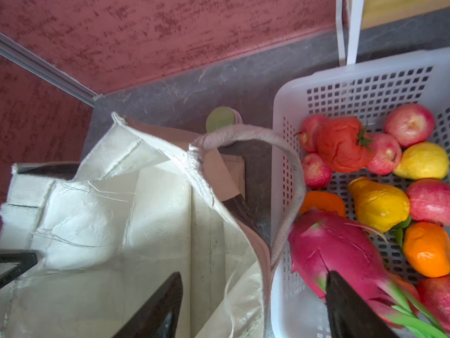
how to center the jaws on the white basket at (369, 70)? left or right, up or down, how much
Answer:
right: 6.7 in and up: 3.2 in
To center the gripper on the dragon fruit at (335, 247), go left or right?
Answer:
right
What distance separates the white basket at (369, 70) from the camera?
Answer:
11.0 in
Project the fingertip-to-dragon fruit at (335, 247) vector onto the approach axis: how long is it?
Answer:
3.4 in
